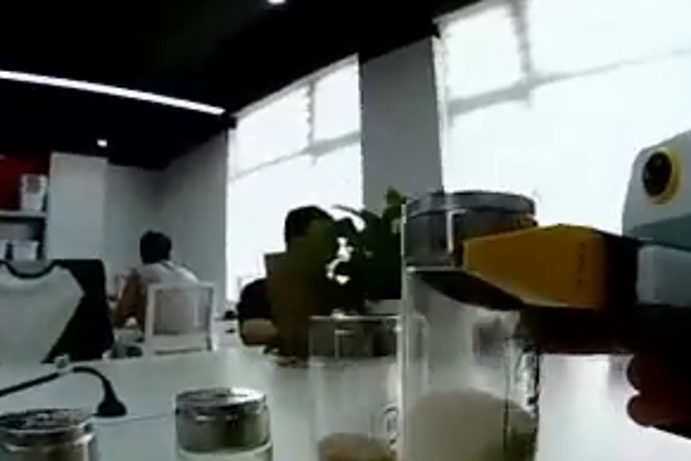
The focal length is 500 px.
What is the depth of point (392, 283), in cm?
101.0
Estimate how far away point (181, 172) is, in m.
4.964
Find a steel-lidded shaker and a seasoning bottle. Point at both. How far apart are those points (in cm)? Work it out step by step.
Steel-lidded shaker: pixel (468, 371), depth ≈ 16.1 cm
Seasoning bottle: pixel (222, 419), depth ≈ 20.5 cm
Offset in the image plane ≈ 9.8 cm
Depth offset = 20.5 − 16.1 = 4.4 cm
Straight-line distance = √(offset in the image plane² + depth offset²) = √(9.8² + 4.4²) = 10.7 cm
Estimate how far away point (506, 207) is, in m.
0.163
